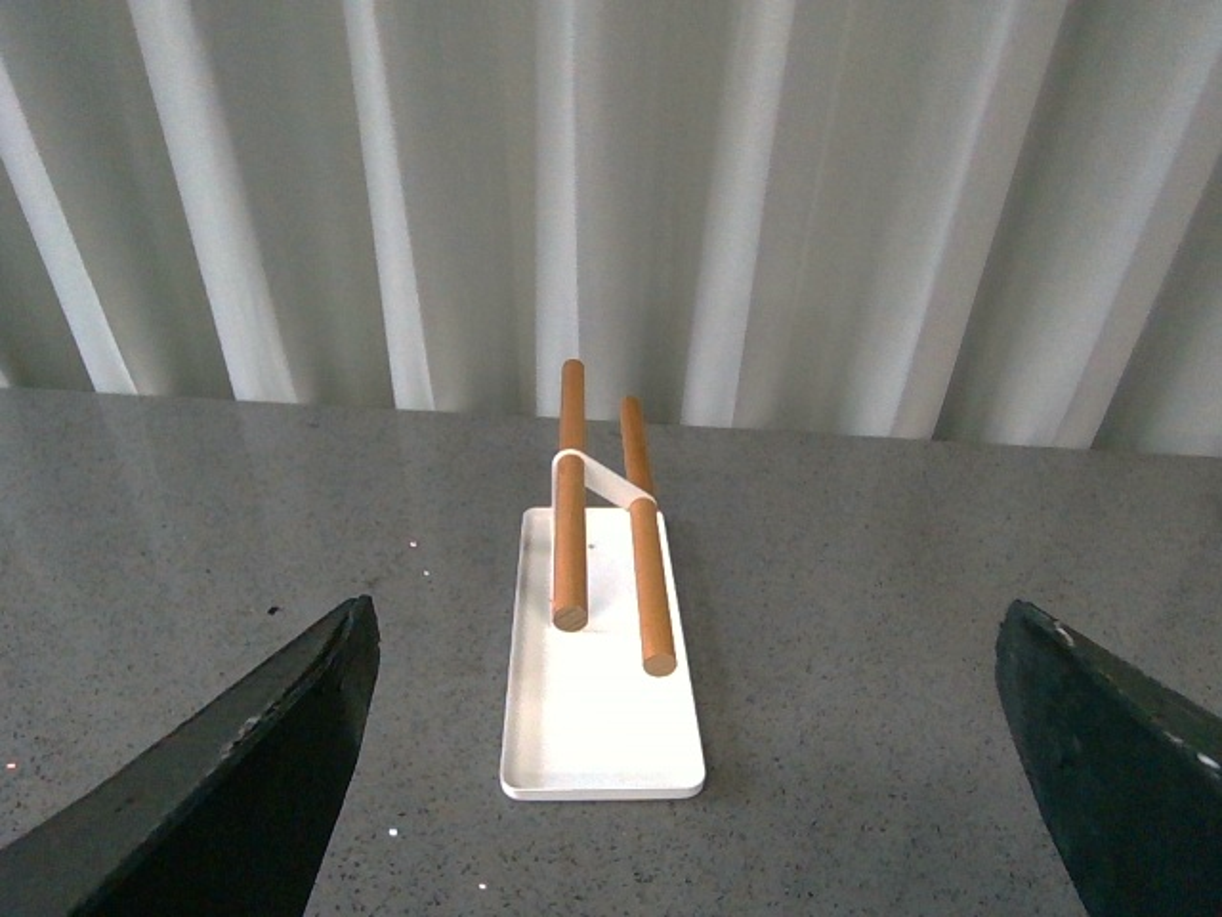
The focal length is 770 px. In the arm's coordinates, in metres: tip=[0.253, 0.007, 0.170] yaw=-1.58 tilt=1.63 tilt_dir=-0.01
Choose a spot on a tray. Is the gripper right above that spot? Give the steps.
Tray: at (596, 679)
Going straight down, the gripper lands: below the image
Offset right in the image ≈ -0.011 m
Offset up in the image ≈ 0.274 m
Image right, in the arm's axes = (cos(yaw), sin(yaw)) = (cos(-1.58), sin(-1.58)) = (-0.009, -1.000)
Image up, in the arm's axes = (-sin(yaw), cos(yaw)) = (1.000, -0.009)
Move = offset right · image right + offset up · image up = -0.011 · (-0.009, -1.000) + 0.274 · (1.000, -0.009) = (0.274, 0.009) m
New position = tip + move = (0.253, 0.007) + (0.274, 0.009) = (0.527, 0.016) m
Distance to move = √(0.274² + 0.009²) = 0.274 m
Lined up (within 0.02 m)? 0.274 ≥ 0.02, so no
